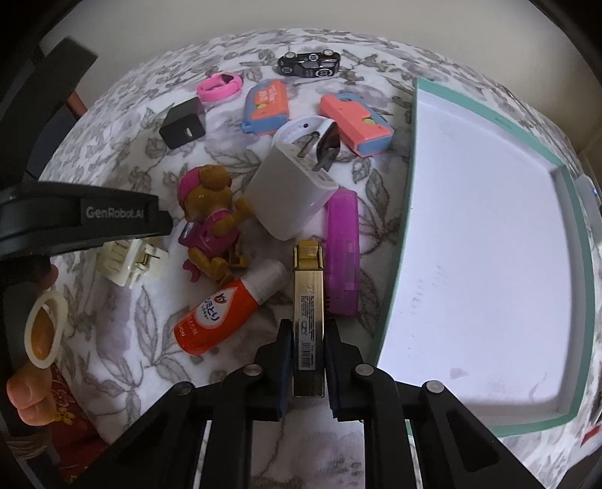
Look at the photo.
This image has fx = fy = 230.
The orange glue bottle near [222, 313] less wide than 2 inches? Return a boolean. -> True
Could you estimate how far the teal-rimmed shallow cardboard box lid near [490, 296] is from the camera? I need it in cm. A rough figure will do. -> Approx. 12 centimetres
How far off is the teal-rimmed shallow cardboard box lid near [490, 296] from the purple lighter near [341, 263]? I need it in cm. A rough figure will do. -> Approx. 11 centimetres
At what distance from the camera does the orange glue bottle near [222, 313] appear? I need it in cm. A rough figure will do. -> Approx. 12 centimetres
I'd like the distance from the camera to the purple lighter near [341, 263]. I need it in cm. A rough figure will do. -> Approx. 13 centimetres
